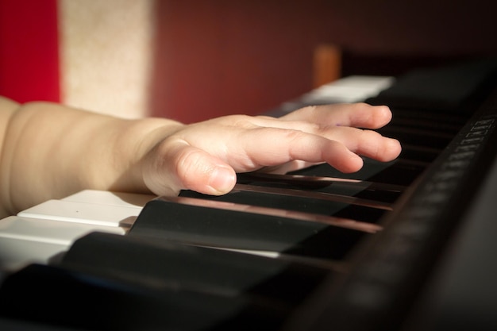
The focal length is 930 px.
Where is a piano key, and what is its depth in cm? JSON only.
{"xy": [190, 268], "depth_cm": 26.6}
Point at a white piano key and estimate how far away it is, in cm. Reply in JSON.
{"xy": [84, 213], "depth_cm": 34.5}
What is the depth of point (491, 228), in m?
0.26
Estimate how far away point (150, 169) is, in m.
0.37
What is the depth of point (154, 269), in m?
0.27
